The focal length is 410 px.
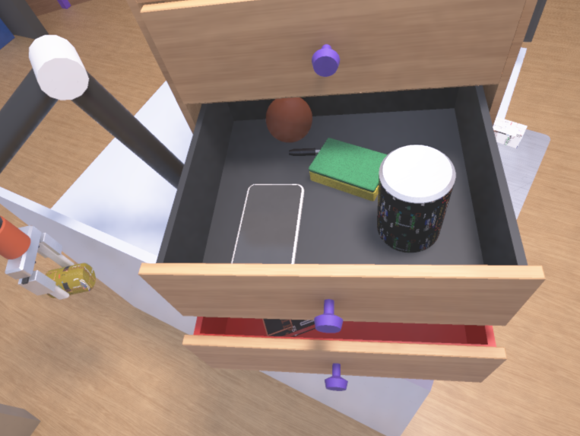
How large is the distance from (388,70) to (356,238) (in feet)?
0.641

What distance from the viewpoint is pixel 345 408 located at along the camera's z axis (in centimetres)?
119.7

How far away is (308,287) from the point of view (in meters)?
0.379

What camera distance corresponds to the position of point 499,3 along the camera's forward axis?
14.16 inches

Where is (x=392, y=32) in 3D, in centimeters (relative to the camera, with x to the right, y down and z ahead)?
(9.8, -17.8, 39.1)

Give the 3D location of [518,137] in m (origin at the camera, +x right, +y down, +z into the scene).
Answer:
(0.557, -0.197, 0.997)

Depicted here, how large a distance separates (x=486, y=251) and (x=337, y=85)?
244 mm

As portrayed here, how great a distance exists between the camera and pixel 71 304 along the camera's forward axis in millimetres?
1699

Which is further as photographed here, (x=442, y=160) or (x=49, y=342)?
(x=49, y=342)

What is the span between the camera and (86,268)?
851 mm

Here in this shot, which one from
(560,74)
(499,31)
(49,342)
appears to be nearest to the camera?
(499,31)

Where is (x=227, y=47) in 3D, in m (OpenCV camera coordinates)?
(-0.064, -0.176, 0.421)

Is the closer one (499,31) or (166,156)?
(499,31)

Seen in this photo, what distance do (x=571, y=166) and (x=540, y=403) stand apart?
976 mm

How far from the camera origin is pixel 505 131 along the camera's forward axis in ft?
3.318

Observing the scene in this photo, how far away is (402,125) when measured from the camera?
1.936ft

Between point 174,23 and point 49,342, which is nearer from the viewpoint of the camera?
point 174,23

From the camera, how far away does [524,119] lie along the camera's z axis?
185.6 cm

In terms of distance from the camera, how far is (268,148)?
1.988 feet

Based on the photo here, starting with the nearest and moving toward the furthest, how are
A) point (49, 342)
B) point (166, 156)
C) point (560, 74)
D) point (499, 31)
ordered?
point (499, 31) → point (166, 156) → point (49, 342) → point (560, 74)

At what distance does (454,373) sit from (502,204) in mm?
216

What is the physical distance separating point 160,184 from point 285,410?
2.732 ft

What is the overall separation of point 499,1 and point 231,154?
1.259 feet
